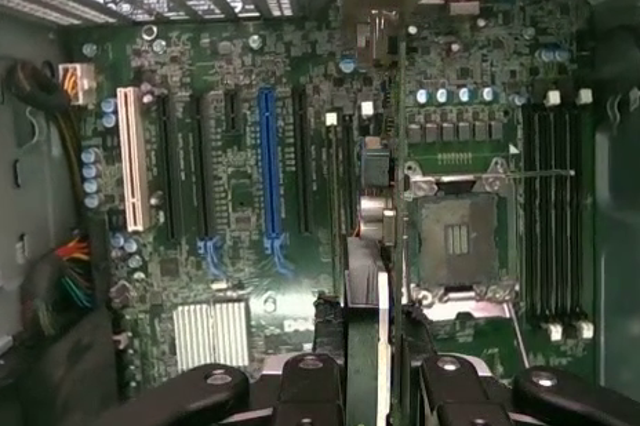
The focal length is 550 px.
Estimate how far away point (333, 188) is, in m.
0.338
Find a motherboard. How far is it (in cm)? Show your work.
Position in the image: (244, 149)
Opposite edges: (86, 193), (591, 173)
Size in the image = sqrt((591 - 86)^2 + (193 - 173)^2) = 505 px
True size: about 31.5 cm
Depth = focal length * true size / size in the image = 550 * 31.5 / 505 = 34.3 cm
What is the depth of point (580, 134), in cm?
34.2
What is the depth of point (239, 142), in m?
0.335
